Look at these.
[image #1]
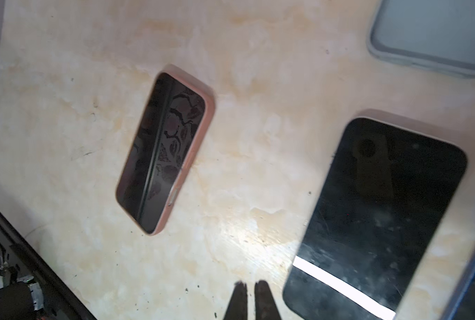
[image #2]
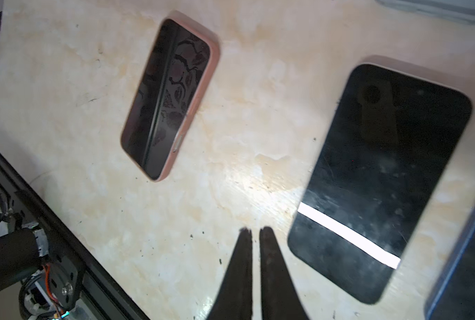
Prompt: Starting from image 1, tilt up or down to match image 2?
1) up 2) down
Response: 2

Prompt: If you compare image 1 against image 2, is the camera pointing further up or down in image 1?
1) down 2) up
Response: 2

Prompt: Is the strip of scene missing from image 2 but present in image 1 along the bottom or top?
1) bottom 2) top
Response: 2

